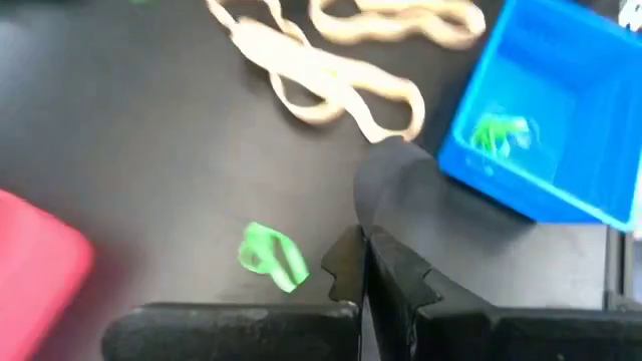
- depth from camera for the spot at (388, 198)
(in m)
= 0.23
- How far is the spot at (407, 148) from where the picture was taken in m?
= 0.24
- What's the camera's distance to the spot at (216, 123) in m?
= 0.23
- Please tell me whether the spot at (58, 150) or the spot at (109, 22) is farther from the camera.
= spot at (109, 22)
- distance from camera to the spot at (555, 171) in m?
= 0.25
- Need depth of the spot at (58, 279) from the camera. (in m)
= 0.18
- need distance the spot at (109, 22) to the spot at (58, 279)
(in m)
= 0.19
